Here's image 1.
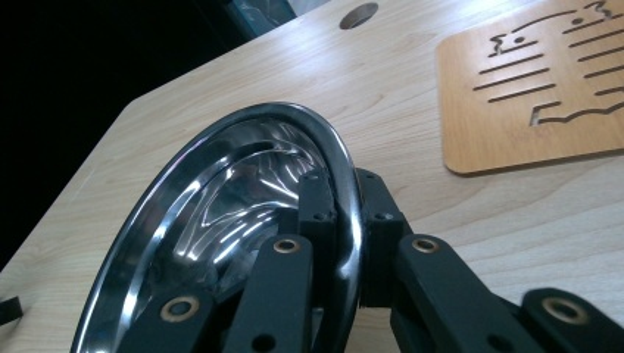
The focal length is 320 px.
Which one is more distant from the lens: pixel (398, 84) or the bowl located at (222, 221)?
pixel (398, 84)
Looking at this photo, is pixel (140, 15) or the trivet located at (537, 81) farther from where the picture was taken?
pixel (140, 15)
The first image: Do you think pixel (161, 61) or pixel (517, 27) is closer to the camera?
pixel (517, 27)
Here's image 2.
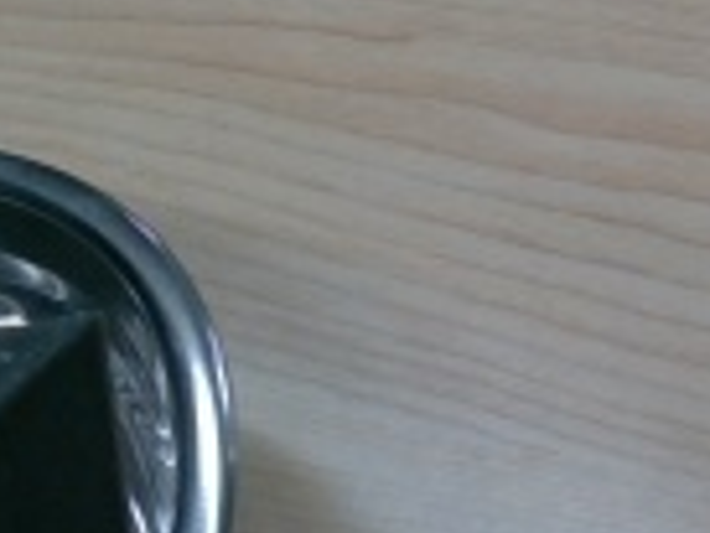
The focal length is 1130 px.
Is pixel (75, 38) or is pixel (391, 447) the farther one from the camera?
pixel (75, 38)
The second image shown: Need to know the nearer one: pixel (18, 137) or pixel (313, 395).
pixel (313, 395)
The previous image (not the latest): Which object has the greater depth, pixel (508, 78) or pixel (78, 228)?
pixel (78, 228)
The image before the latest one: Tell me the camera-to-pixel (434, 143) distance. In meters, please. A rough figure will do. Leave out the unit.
0.21
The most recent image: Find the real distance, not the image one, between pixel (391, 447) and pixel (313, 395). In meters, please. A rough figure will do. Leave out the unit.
0.02
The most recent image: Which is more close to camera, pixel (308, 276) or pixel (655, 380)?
pixel (655, 380)
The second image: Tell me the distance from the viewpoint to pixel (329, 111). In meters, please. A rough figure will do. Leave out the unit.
0.24
